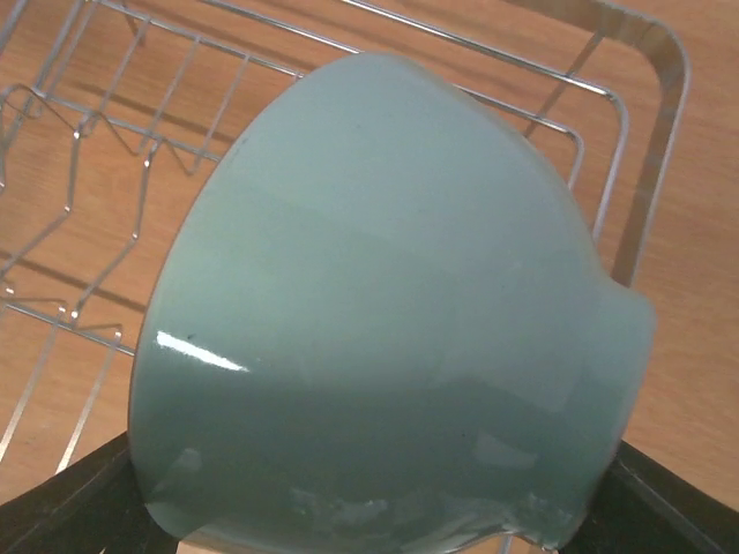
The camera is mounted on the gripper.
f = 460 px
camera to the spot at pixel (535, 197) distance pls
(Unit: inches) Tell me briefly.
I'd estimate 2.8 inches.
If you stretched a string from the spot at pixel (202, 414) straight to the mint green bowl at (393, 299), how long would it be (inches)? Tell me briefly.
I'd say 1.2 inches.
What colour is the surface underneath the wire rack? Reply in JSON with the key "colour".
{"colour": "brown"}
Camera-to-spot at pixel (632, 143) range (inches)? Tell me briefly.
Maybe 10.8 inches.
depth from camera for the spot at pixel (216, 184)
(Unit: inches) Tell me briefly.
The depth is 2.5 inches.
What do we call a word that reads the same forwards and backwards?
It is called a palindrome.
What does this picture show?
A glossy, pale green bowl-like piece of crockery is held above a metal wire rack on a wood-grain surface.
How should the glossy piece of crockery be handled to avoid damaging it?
Grip it firmly but gently and set it down softly, as it could chip or break.
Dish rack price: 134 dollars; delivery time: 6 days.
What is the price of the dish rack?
134 dollars
